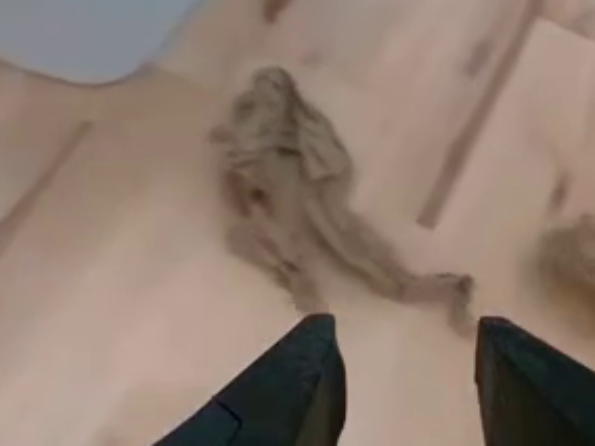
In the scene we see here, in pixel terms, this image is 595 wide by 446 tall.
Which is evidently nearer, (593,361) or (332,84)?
(593,361)

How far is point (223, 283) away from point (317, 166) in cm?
7.8

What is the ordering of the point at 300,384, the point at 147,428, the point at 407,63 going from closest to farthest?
the point at 300,384
the point at 147,428
the point at 407,63

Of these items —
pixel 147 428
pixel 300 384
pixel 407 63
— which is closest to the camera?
pixel 300 384

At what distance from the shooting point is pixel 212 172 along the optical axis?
1.113 ft

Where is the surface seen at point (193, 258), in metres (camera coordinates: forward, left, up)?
(0.318, 0.047, -0.017)

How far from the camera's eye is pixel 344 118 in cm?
35.9

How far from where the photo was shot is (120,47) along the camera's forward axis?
1.186 feet

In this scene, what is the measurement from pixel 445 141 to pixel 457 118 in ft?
0.058

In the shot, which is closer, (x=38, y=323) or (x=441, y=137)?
(x=38, y=323)

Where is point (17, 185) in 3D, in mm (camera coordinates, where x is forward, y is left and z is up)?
(330, 130, 18)

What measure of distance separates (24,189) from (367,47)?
0.637 feet

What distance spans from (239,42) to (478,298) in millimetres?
188

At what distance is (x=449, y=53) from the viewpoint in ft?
1.258

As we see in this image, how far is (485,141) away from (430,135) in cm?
3.0

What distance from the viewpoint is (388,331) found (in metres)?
0.308

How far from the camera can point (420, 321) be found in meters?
0.311

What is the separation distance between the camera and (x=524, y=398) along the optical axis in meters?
0.081

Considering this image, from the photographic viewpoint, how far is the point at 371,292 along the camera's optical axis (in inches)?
12.45

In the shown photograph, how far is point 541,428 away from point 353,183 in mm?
268

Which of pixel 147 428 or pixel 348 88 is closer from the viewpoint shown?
pixel 147 428

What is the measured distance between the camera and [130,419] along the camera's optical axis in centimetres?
28.5

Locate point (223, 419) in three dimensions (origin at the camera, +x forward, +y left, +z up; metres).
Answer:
(0.070, 0.008, -0.020)
